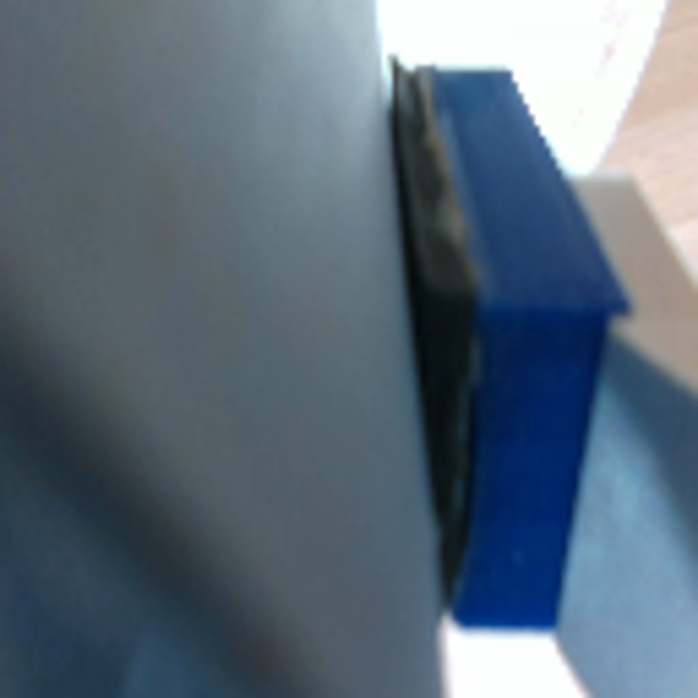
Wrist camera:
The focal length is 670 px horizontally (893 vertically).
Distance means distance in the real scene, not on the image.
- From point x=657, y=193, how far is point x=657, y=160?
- 0.9 cm
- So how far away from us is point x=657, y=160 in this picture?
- 23.5 cm
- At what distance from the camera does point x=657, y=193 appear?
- 24.0 cm
